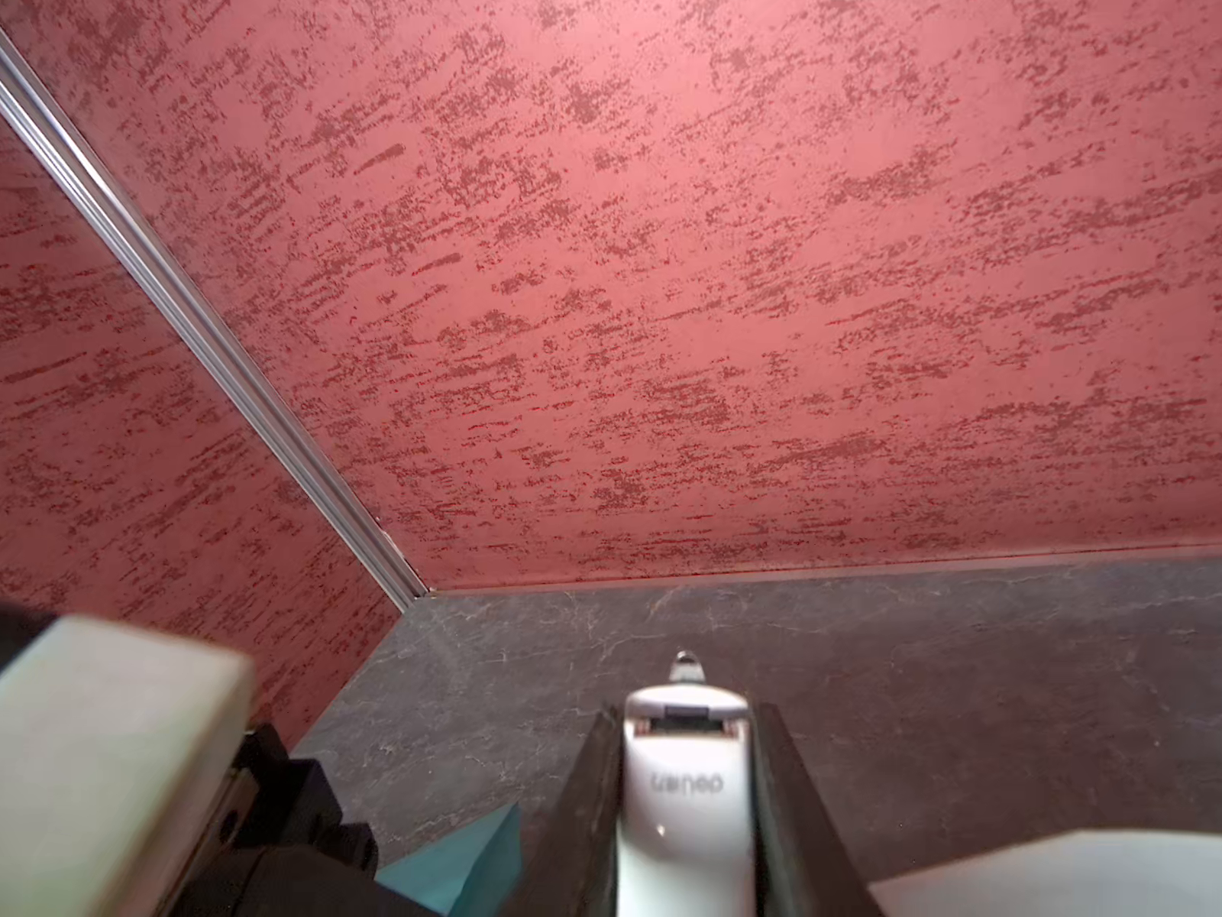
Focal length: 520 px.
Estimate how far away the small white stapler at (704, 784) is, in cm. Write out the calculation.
Real size: about 1.9 cm
Opposite edges: (623, 784), (752, 784)
Size in pixels = 752 - 623 = 129 px
Distance from the camera = focal length * real size / size in pixels = 520 * 1.9 / 129 = 7.7 cm
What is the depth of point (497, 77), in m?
0.377
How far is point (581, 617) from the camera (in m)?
0.607
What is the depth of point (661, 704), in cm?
9.1
